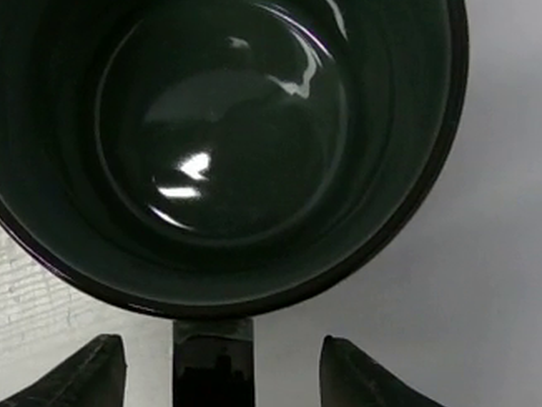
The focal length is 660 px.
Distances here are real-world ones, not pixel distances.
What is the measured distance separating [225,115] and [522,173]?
0.293 ft

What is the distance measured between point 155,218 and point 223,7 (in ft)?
0.197

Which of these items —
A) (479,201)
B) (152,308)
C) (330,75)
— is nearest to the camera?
(152,308)

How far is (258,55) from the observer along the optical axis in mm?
184

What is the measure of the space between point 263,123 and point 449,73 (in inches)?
2.98

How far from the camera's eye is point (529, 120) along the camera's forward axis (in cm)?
20.0

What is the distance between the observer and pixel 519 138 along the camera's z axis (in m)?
0.200

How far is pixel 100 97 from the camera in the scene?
0.578ft

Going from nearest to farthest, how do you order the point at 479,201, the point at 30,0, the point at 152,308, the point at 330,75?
the point at 152,308 → the point at 30,0 → the point at 330,75 → the point at 479,201

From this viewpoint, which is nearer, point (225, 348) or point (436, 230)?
point (225, 348)

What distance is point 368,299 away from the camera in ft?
0.646

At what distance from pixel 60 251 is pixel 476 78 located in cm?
13.8

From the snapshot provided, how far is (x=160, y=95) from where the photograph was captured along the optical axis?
18.4cm

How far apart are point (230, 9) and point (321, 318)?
0.301ft

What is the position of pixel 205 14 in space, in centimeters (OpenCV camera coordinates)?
(-1.8, -5.1, 18.1)

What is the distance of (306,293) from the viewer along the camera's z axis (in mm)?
113

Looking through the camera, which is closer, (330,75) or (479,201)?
(330,75)

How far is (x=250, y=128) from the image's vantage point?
0.185 m

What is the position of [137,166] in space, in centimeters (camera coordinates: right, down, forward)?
(-3.8, -1.0, 18.3)

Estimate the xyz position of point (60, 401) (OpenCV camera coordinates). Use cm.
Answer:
(-3.2, 3.0, 9.7)

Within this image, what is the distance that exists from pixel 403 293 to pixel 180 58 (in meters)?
0.094

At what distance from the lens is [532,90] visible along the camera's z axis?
0.201 meters
